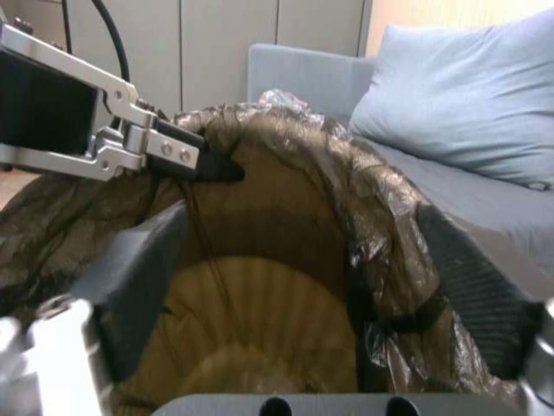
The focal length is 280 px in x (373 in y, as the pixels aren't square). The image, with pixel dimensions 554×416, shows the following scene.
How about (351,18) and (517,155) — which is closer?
(517,155)

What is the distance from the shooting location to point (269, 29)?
5.636 ft

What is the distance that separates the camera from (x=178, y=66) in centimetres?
166.8

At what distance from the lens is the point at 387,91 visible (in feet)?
3.611

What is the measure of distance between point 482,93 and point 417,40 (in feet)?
1.058

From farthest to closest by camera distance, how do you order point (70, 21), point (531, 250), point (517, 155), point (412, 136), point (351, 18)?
point (351, 18) → point (70, 21) → point (412, 136) → point (517, 155) → point (531, 250)

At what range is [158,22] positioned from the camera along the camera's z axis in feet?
5.213

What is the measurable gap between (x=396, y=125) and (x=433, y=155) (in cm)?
15.8

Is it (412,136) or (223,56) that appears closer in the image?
(412,136)

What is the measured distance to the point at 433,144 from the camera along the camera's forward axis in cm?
90.6

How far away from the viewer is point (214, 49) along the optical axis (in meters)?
1.684

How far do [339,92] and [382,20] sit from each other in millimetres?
421

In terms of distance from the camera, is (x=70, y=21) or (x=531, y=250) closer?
(x=531, y=250)

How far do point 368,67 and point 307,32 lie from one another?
0.440 metres

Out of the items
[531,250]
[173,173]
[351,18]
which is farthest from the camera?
[351,18]

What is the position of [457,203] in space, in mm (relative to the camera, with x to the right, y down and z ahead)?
(371, -8, 585)

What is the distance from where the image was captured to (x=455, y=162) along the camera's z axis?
870 mm

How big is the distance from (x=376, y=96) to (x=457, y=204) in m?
0.641

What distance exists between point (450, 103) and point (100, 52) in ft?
5.712

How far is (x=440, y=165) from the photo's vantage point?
0.875 metres

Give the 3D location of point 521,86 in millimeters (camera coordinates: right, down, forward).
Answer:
(704, -265, 817)

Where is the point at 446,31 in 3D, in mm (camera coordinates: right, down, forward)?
(612, -484, 1026)

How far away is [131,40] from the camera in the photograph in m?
1.581
